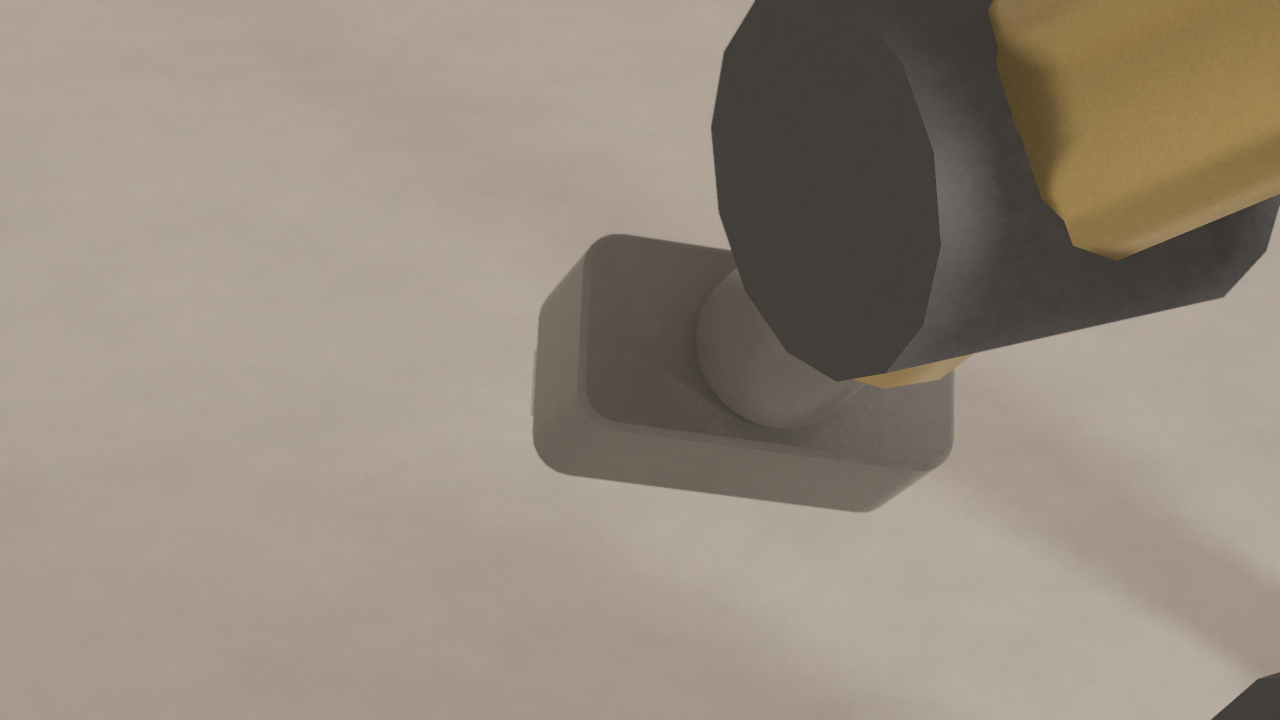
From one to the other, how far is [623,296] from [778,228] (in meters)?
0.133

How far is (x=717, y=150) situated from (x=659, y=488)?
54.3 cm

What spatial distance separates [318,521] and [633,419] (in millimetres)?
419

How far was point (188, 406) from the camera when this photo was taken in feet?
4.227

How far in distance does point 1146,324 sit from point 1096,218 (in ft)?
2.551

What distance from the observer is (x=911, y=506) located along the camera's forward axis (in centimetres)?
120.7

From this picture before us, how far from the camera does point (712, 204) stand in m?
1.540

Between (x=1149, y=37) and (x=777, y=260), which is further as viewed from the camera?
(x=777, y=260)

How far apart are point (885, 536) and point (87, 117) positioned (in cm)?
64.7

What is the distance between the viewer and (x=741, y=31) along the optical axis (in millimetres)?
668

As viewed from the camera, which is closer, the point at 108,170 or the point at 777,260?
the point at 777,260

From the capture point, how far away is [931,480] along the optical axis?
123.0cm

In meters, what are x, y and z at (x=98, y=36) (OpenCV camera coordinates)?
(-0.317, -0.189, 1.802)

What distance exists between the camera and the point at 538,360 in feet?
2.725

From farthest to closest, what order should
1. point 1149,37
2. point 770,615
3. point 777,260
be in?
point 770,615, point 777,260, point 1149,37

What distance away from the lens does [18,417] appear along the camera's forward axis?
127.5cm

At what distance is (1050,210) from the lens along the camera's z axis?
24.85 inches

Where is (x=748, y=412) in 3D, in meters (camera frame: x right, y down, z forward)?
(0.028, 0.013, 0.790)

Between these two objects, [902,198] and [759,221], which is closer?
[902,198]

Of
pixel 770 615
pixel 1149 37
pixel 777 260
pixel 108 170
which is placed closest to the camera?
pixel 1149 37

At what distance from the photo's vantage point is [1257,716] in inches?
23.98

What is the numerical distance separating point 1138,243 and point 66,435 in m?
0.707

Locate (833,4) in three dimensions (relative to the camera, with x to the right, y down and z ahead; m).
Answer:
(0.040, -0.073, 0.635)
